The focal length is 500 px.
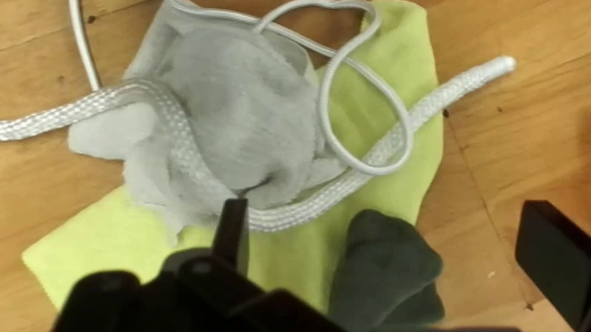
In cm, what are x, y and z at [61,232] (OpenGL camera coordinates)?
(-15.4, -4.4, -33.3)

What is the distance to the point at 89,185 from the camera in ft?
1.127

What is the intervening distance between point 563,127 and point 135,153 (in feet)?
1.021

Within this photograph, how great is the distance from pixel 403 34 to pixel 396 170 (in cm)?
9.3

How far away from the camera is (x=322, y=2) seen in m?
0.362

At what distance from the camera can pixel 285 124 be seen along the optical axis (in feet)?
0.851

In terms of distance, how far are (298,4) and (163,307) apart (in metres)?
0.287

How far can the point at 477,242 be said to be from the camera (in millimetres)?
371

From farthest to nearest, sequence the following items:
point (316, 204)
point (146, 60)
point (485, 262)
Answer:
point (485, 262) > point (146, 60) > point (316, 204)

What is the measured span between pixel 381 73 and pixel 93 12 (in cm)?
20.6

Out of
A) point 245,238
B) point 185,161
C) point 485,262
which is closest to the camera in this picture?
point 245,238

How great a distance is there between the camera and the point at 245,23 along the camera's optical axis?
0.350 metres

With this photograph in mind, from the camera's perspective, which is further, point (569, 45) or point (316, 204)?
point (569, 45)

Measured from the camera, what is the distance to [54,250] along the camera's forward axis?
33.2cm

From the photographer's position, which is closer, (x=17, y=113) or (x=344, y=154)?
(x=344, y=154)

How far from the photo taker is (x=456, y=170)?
1.221 ft

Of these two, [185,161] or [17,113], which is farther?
[17,113]

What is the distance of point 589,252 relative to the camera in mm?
128

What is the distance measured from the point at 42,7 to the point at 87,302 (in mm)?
312

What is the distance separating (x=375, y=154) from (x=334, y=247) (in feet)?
0.217

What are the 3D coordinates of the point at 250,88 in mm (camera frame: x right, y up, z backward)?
(-23, 40, -255)

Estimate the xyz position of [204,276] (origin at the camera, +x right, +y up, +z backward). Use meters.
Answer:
(-0.020, -0.024, -0.112)

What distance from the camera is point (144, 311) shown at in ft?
0.357
